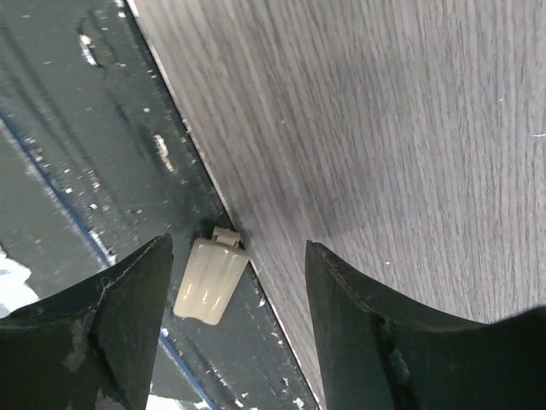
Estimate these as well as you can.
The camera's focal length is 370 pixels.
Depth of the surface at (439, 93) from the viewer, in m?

0.129 m

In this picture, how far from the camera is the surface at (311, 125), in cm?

13.4 cm

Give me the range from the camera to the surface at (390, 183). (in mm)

147 mm

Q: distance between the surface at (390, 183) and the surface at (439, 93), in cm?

3.6 cm

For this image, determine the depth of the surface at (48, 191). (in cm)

14.3 cm

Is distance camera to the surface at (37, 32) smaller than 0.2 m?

Yes

